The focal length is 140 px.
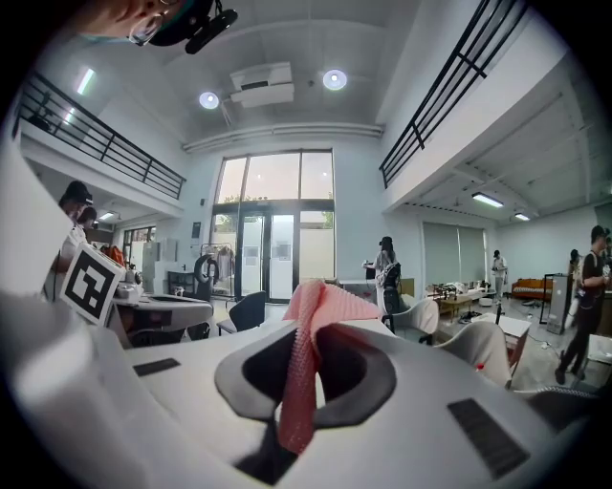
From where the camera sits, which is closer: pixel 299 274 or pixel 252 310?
pixel 252 310

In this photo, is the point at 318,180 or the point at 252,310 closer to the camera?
the point at 252,310

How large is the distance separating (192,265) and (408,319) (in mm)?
4768

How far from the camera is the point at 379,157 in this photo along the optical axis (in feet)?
11.573

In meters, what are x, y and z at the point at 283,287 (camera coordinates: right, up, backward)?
(-0.662, -0.988, -3.614)

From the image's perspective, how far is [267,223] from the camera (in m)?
3.764

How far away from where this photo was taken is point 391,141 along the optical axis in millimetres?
2871

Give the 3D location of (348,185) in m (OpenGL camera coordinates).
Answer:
(1.020, 1.665, -3.514)

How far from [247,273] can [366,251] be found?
311.2 cm

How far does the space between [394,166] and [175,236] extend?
635.6cm

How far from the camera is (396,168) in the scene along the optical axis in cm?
283.1

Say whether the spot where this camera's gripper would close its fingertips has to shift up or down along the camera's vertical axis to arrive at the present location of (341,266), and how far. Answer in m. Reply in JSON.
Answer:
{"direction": "down", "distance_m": 0.356}

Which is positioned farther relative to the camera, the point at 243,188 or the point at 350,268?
the point at 243,188

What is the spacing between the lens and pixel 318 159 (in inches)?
153.51

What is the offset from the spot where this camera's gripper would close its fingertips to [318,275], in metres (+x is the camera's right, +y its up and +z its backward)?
(0.248, -0.603, -3.492)

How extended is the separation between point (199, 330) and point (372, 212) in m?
3.798

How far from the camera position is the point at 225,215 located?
12.602 feet

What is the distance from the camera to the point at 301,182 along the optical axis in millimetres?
3844

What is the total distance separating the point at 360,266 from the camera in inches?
129.91

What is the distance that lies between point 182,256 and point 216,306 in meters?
1.931

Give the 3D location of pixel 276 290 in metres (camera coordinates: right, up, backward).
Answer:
(-0.840, -1.069, -3.614)

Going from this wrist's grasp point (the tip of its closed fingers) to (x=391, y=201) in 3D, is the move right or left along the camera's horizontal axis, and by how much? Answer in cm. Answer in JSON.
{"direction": "right", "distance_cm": 182.8}

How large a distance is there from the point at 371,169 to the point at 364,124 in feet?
4.498

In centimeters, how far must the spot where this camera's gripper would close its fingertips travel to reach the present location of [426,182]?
285.5

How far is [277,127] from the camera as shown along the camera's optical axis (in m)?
3.281
